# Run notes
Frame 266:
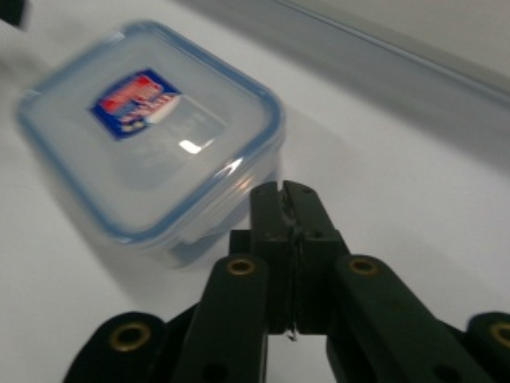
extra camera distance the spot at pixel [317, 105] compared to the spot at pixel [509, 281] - 6 centimeters
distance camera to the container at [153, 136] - 15 centimeters
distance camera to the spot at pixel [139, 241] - 13 centimeters
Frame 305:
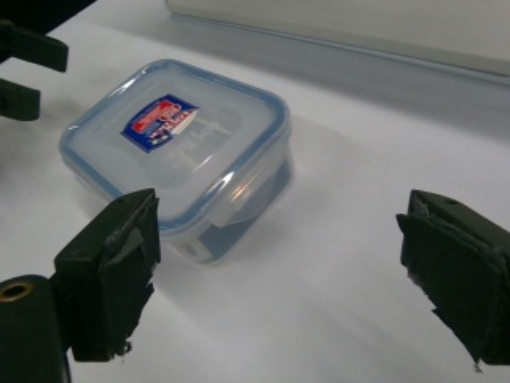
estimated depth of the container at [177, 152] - 17 centimeters
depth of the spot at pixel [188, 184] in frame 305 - 16 centimeters
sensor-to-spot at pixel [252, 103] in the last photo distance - 18 centimeters
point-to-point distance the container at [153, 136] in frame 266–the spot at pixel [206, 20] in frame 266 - 17 centimeters
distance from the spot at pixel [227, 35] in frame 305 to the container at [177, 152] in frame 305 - 20 centimeters
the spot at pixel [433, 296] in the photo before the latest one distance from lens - 15 centimeters
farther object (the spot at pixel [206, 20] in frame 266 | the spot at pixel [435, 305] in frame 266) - the spot at pixel [206, 20] in frame 266
